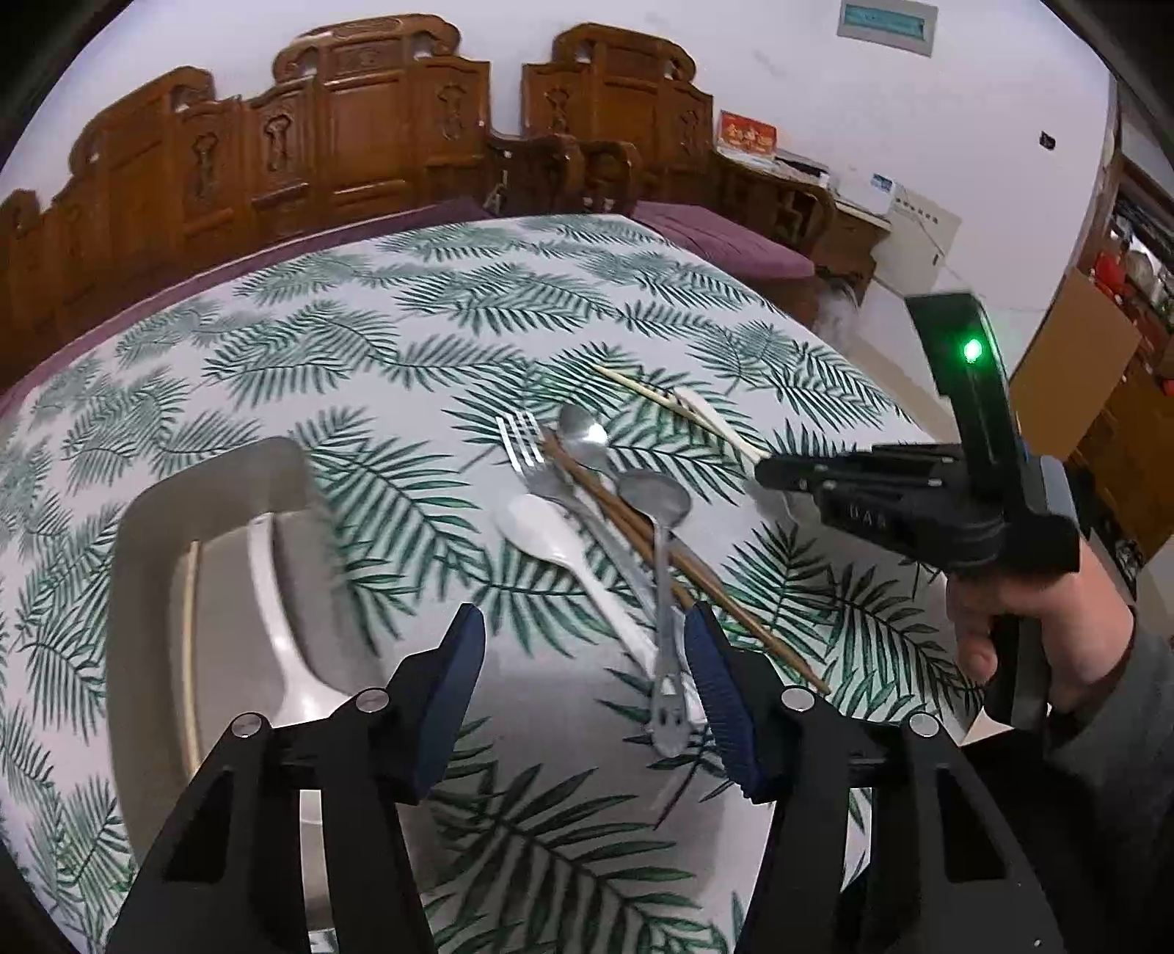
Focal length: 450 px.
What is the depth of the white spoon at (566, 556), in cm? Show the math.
Physical size ≈ 9.8 cm
Edge pixels: (510, 501), (653, 641)
Apparent size = sqrt((653 - 510)^2 + (641 - 501)^2) = 200 px
Depth = focal length * physical size / apparent size = 450 * 9.8 / 200 = 22.1 cm
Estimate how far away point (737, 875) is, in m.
0.13
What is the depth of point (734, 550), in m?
0.24
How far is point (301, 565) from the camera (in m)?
0.20
